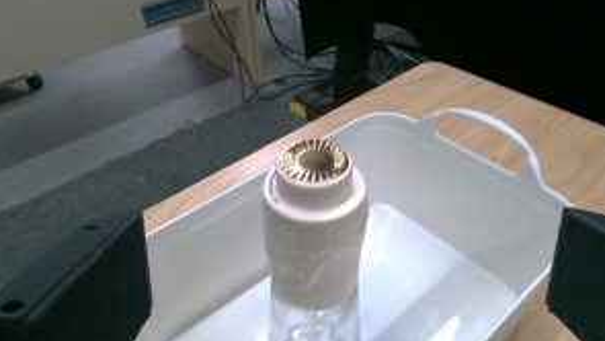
<question>Which is wider in real life, the bottle at [316, 206] or the ribbed gold disc at [312, 161]?</question>
<answer>bottle</answer>
<question>In camera-relative terms, what left/right, up/down and forward/back movement carries the ribbed gold disc at [312, 161] to the position of the bottle at [316, 206]? (Unit: millimetres) Count right and up and forward as positive.</question>
<answer>1, -18, -5</answer>
